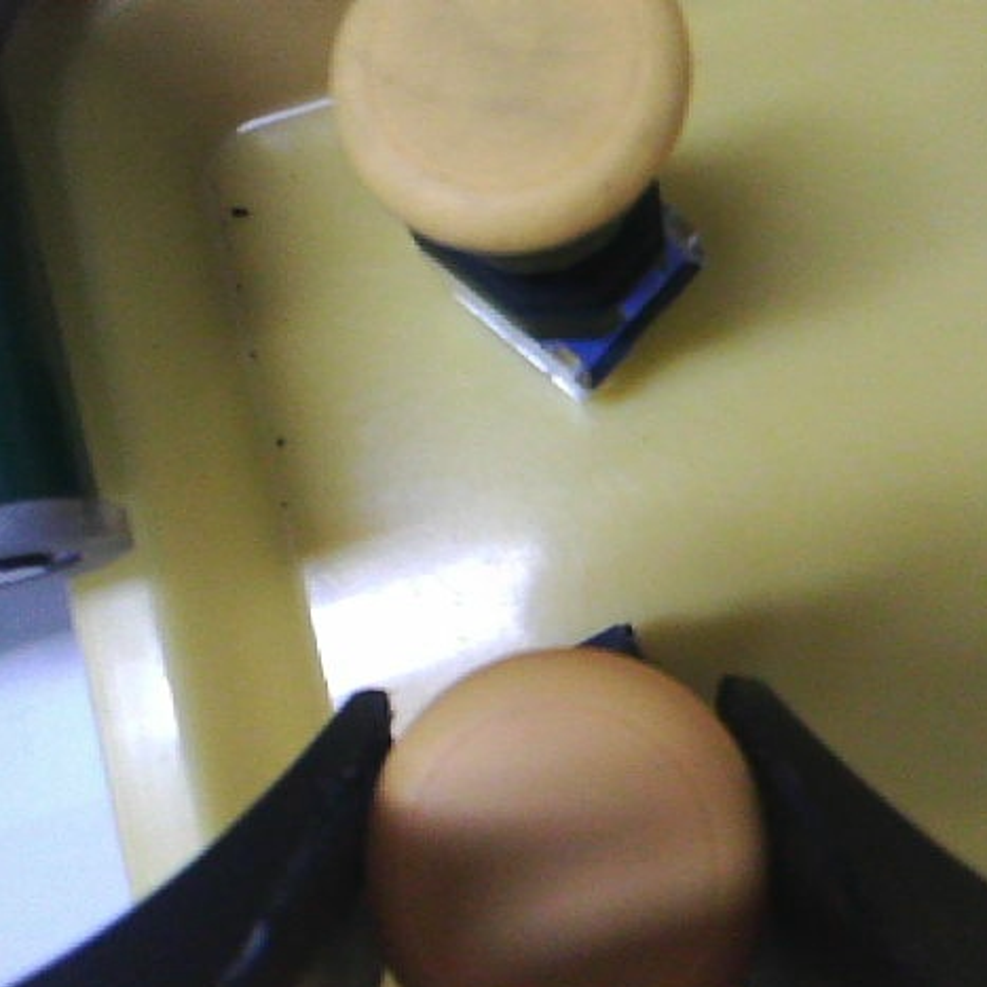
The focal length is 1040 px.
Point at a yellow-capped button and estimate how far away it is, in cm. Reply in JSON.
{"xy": [508, 125], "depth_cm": 10.7}
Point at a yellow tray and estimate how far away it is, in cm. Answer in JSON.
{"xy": [907, 474], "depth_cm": 17.3}
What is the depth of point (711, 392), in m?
0.18
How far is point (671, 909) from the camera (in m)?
0.09
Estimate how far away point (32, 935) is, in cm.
17.8
